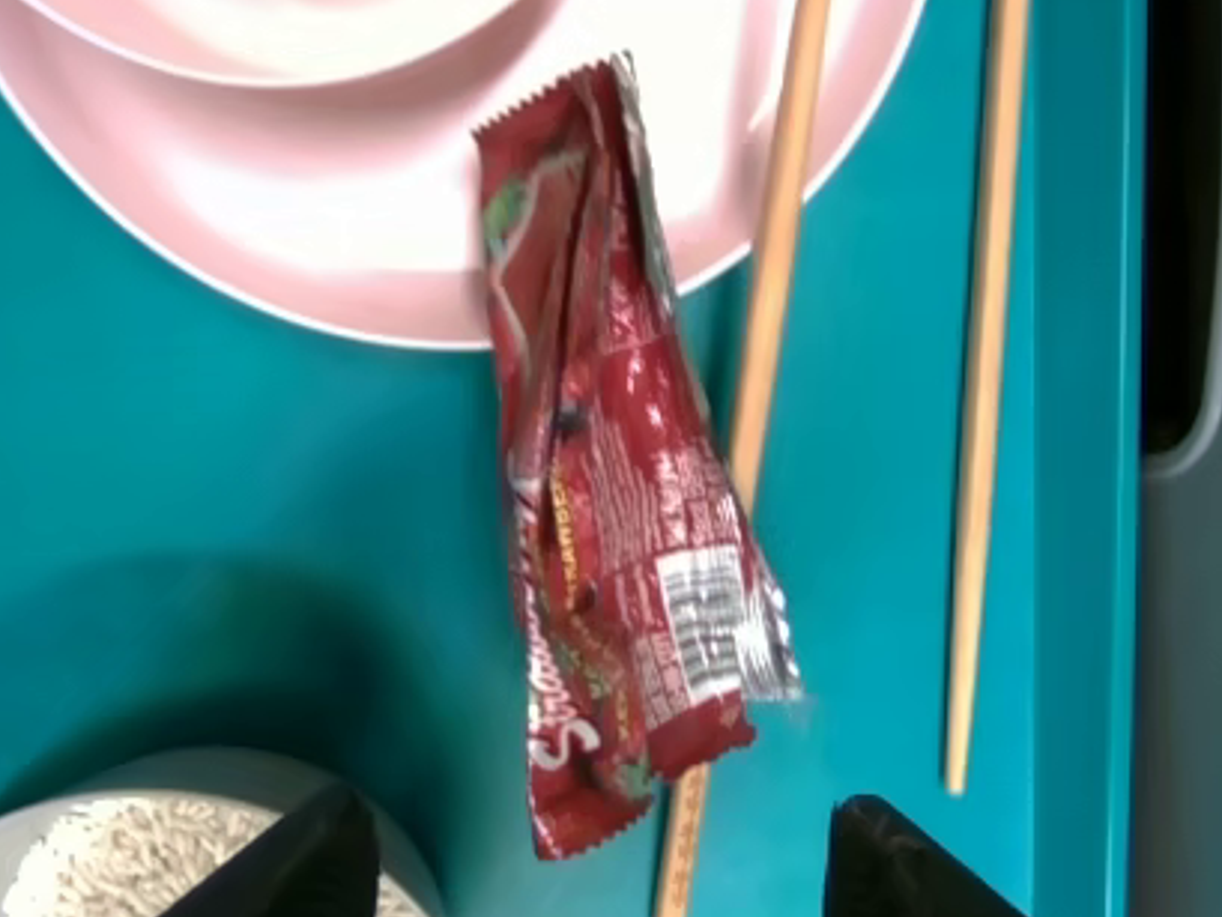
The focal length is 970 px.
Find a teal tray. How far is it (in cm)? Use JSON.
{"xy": [76, 500], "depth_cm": 20.5}
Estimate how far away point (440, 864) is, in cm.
22.5
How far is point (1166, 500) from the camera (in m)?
0.21
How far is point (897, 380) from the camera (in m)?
0.22
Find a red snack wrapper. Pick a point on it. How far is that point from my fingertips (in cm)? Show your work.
Where the fingertips would meet: at (597, 836), depth: about 9.5 cm
Red snack wrapper: at (646, 592), depth: about 19.1 cm
Ahead = object depth - fingertip depth = 19.1 - 9.5 = 9.6 cm
Right of the fingertips: about 0.9 cm
Down from the fingertips: about -1.4 cm
Distance = sqrt(ahead^2 + right^2 + down^2) = sqrt(9.6^2 + 0.9^2 + (-1.4)^2) = 9.7 cm
